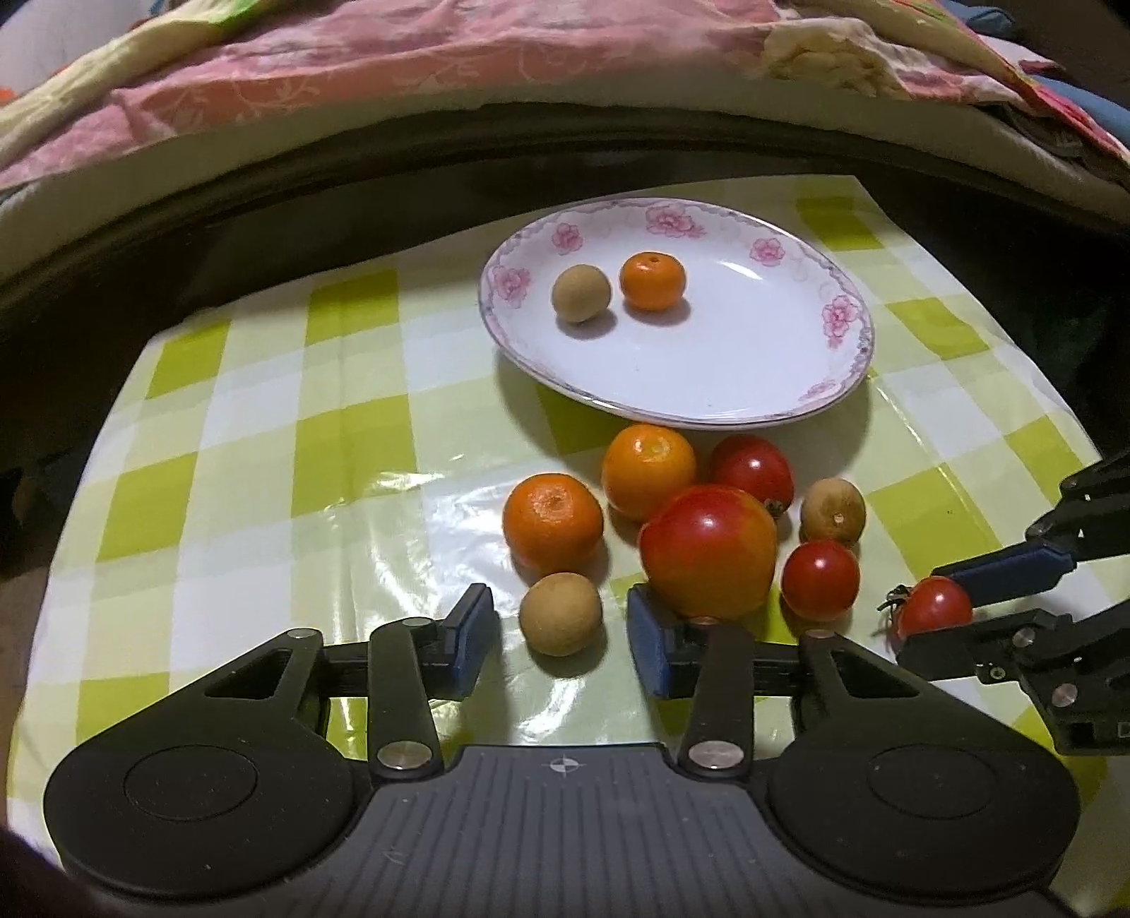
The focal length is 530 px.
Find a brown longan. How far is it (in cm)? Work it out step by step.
Position in the image: (580, 293)
Opposite edges: (572, 266), (590, 321)
Span in the image = √((590 − 572)² + (321 − 266)²) = 58 px
True span ≈ 2.7 cm
Distance = focal length × true span ÷ span in the image = 530 × 2.7 ÷ 58 = 24.7 cm
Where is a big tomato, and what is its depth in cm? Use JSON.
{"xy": [708, 551], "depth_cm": 13.8}
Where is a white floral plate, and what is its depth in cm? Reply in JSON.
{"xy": [742, 352], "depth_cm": 23.5}
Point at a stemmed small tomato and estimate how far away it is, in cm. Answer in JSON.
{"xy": [934, 605], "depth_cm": 13.5}
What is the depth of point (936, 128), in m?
0.278
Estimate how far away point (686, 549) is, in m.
0.139
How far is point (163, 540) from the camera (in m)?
0.180
